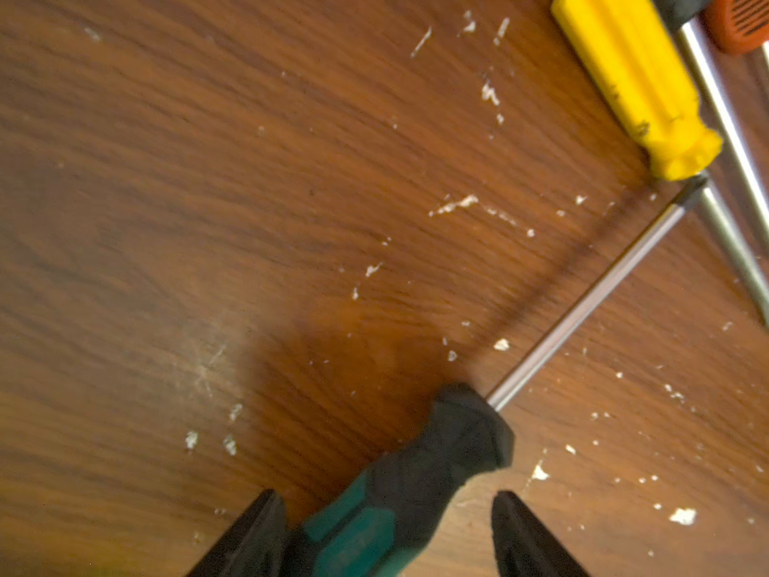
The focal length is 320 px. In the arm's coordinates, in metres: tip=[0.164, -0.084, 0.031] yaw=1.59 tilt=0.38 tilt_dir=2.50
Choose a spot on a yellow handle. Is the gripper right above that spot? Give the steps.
Yellow handle: pixel (615, 31)
Where the gripper would land: (372, 459)
Gap right in the picture: about 0.067 m
Gap up in the picture: about 0.123 m
Picture right, in the arm's axes = (cos(yaw), sin(yaw)) = (cos(1.59), sin(1.59)) = (-0.019, 1.000)
Picture up, in the arm's axes = (-sin(yaw), cos(yaw)) = (-1.000, -0.019)
Move = gap right * picture right + gap up * picture up = 0.067 * (-0.019, 1.000) + 0.123 * (-1.000, -0.019) = (-0.124, 0.065) m
Goal = tip + move = (0.164, -0.084) + (-0.124, 0.065) = (0.040, -0.019) m
Length of the move = sqrt((-0.124)^2 + 0.065^2) = 0.140 m
Lined up (within 0.02 m)? 0.140 >= 0.02, so no
